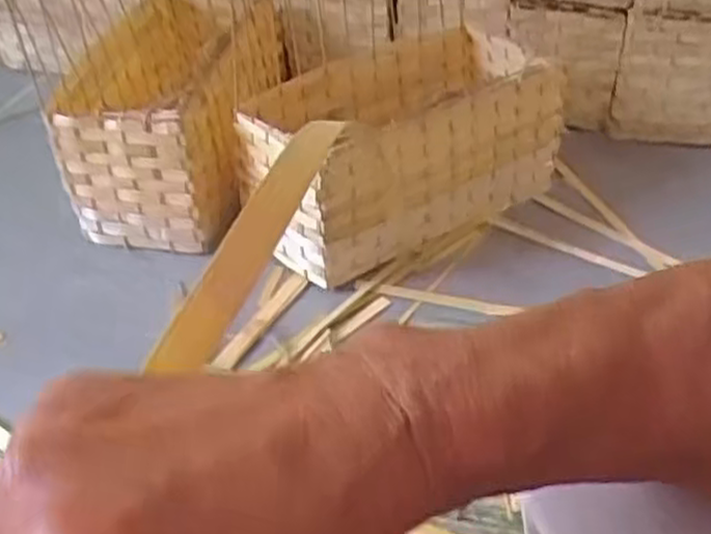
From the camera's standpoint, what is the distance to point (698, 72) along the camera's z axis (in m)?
1.21

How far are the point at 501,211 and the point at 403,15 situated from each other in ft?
1.37

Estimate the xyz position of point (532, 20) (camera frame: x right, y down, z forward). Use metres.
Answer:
(0.268, -0.372, 1.240)

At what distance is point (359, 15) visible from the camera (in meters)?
1.43

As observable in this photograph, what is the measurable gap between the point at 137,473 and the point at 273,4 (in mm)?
1322

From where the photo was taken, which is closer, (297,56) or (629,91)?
(629,91)

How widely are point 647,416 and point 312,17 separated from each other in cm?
130.6

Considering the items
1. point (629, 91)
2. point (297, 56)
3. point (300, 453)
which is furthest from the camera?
point (297, 56)

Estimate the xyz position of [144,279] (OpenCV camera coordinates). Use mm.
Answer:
(-289, 18, 1159)

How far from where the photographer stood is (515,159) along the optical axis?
1151 millimetres

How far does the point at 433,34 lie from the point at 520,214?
0.33m

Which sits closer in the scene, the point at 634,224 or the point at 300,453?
the point at 300,453

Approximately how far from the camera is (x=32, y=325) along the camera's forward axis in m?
1.23

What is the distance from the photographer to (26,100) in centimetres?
142.8

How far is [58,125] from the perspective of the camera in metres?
1.12

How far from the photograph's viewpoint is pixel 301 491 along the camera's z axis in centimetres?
17.6

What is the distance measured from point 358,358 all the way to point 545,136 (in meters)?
1.03

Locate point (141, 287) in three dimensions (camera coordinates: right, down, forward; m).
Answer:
(-0.294, 0.028, 1.161)

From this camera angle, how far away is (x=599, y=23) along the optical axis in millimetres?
1220

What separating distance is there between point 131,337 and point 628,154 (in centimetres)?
79.5

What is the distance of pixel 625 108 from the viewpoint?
4.155ft

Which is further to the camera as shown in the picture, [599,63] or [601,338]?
[599,63]

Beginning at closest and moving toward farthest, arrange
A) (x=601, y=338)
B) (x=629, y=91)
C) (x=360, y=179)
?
(x=601, y=338)
(x=360, y=179)
(x=629, y=91)
